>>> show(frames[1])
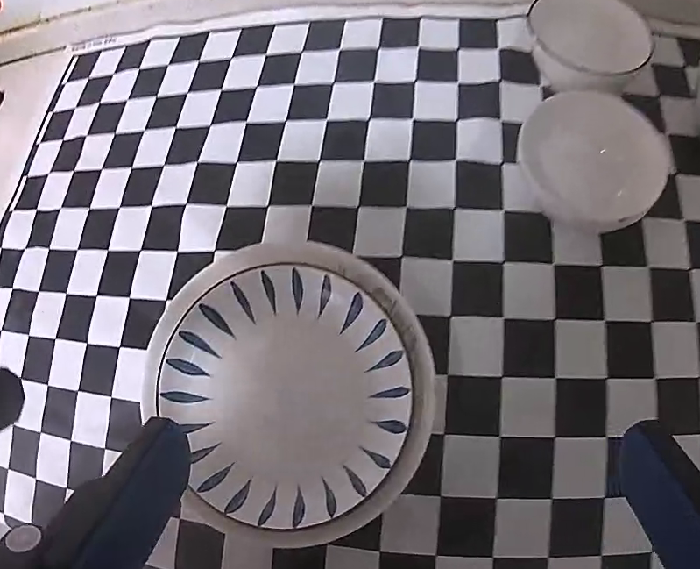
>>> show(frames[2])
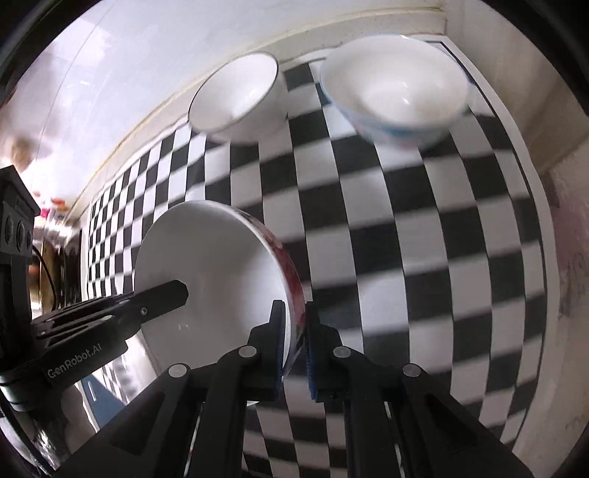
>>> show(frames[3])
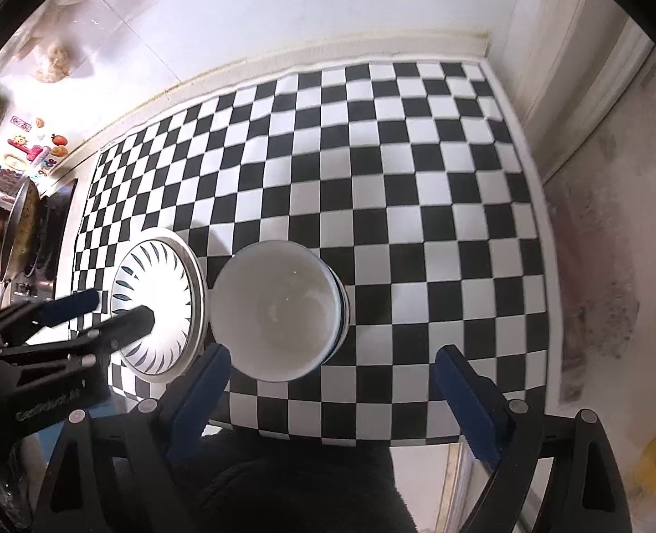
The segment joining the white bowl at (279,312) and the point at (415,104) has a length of 0.340m.
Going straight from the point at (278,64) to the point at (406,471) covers 1.411m.
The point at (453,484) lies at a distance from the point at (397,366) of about 1.121m.
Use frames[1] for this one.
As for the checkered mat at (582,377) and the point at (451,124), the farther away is the point at (451,124).
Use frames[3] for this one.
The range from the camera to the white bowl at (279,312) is 0.308m.
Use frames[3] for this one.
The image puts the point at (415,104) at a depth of 0.346m.
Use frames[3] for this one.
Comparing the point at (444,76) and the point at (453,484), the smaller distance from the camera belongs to the point at (444,76).
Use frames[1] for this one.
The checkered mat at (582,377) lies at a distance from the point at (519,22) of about 0.365m.
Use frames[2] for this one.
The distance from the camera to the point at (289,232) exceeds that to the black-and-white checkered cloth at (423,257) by 0.047m.
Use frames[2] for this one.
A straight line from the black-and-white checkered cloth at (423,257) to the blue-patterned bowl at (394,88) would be 0.173m long.
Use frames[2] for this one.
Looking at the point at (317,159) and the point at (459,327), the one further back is the point at (317,159).
